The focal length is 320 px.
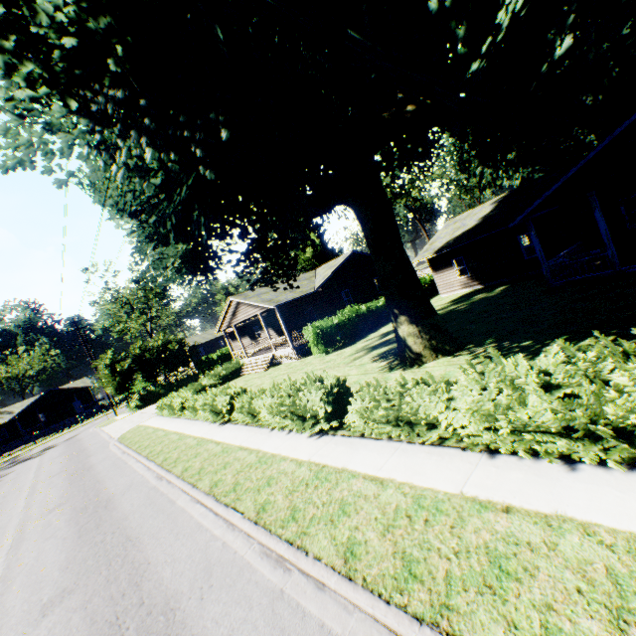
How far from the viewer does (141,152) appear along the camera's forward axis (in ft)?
24.8

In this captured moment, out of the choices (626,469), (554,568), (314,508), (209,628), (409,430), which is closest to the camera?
(554,568)

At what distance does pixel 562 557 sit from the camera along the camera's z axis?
351 centimetres

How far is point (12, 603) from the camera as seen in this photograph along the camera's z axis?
23.6 ft

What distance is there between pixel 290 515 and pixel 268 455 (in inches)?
127

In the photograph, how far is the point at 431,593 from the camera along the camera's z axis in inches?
145

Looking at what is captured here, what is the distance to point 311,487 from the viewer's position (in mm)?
6785

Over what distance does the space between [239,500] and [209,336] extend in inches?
2714

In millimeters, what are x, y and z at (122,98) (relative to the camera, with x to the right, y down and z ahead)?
(-3982, -4468, 6484)

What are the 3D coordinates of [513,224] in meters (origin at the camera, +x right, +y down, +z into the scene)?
(9.40, -4.52, 15.31)

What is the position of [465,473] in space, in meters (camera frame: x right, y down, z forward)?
(2.50, 2.63, 5.38)

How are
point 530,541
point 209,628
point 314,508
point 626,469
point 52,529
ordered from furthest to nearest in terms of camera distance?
1. point 52,529
2. point 314,508
3. point 209,628
4. point 626,469
5. point 530,541

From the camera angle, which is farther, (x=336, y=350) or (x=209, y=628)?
(x=336, y=350)

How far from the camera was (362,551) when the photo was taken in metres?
4.66

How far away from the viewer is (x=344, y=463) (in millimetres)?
7203

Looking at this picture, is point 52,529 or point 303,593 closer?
point 303,593

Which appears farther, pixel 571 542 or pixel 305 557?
pixel 305 557

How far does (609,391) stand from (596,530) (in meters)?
1.78

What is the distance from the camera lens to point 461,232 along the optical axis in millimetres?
24125

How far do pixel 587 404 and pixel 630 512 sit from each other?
1.29 metres

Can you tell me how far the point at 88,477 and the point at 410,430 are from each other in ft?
53.3

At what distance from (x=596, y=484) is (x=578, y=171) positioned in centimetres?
1408

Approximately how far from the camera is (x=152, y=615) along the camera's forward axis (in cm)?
520
